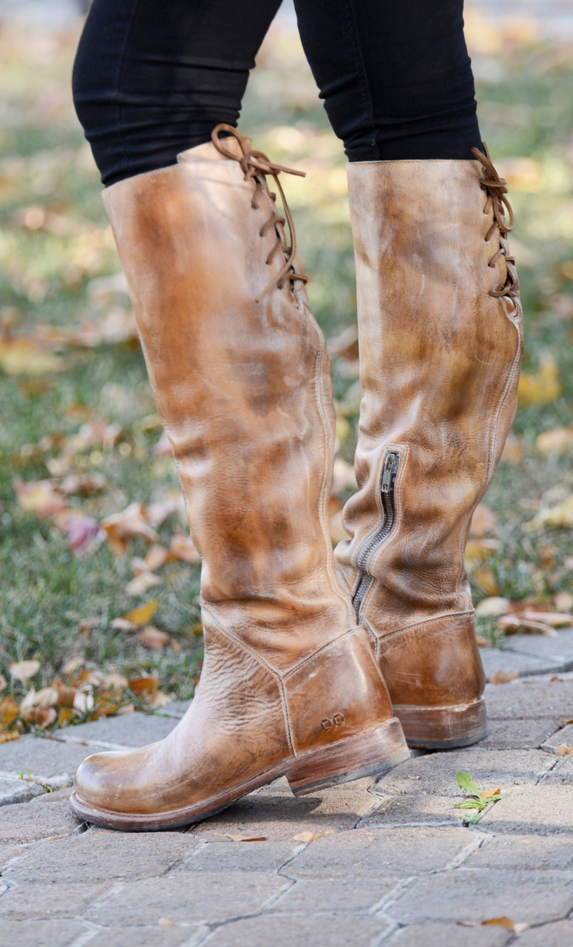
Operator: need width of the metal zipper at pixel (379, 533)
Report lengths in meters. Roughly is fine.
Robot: roughly 0.01 meters
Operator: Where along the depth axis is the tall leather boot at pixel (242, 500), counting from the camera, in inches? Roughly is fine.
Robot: It's roughly 45 inches from the lens.
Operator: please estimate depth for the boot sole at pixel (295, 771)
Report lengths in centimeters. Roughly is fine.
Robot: About 116 centimeters.
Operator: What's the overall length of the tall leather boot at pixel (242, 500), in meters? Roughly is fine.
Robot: close to 0.47 meters
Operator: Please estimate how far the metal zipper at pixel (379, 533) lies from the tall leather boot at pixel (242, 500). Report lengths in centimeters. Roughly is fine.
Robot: The distance is about 17 centimeters.
